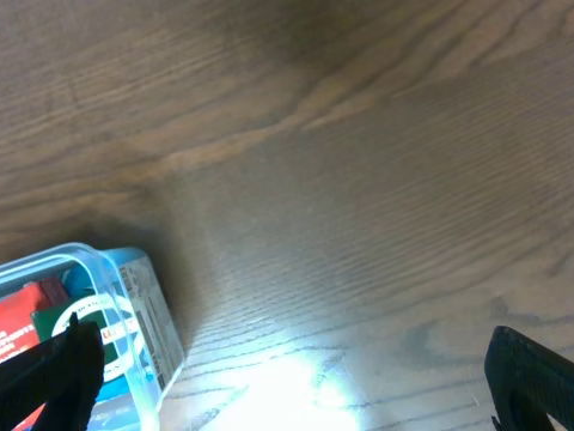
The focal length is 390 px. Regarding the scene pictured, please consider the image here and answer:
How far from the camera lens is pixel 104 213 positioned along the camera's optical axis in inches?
12.83

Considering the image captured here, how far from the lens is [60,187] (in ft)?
1.074

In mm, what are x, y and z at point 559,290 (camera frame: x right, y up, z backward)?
(219, -60, -305)

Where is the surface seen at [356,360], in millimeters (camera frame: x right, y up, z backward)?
(58, -119, -317)

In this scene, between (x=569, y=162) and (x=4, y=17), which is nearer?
(x=569, y=162)

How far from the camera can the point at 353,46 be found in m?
0.310

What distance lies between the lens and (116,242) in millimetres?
326

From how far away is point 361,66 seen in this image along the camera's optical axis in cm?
31.0

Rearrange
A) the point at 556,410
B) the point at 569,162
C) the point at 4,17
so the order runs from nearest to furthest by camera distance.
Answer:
the point at 556,410 → the point at 569,162 → the point at 4,17

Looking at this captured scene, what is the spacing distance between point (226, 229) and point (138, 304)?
0.089 metres

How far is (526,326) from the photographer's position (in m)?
0.308

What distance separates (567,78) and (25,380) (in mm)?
381

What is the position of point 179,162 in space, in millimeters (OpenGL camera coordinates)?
(-88, 44, -321)

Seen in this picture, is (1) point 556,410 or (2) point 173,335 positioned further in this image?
(2) point 173,335

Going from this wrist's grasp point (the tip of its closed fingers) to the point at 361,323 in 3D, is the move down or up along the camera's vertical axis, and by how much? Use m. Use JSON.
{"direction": "down", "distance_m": 0.054}

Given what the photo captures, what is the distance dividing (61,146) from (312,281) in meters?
0.238

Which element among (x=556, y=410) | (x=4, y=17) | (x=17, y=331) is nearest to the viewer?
(x=556, y=410)

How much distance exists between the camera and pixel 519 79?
0.994 feet

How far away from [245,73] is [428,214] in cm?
18.7

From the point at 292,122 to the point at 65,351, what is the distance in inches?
10.25

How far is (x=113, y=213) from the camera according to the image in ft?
1.068

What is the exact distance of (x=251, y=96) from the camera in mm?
316

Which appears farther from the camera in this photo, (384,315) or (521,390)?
(384,315)

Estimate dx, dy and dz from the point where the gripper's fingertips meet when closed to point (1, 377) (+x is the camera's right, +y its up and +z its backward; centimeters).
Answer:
(-5.1, 0.7, 2.8)

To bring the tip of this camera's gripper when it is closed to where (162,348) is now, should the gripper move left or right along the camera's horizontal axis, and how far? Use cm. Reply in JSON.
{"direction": "left", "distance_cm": 9.4}

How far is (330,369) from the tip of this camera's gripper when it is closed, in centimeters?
24.4

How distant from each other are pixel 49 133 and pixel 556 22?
1.385 ft
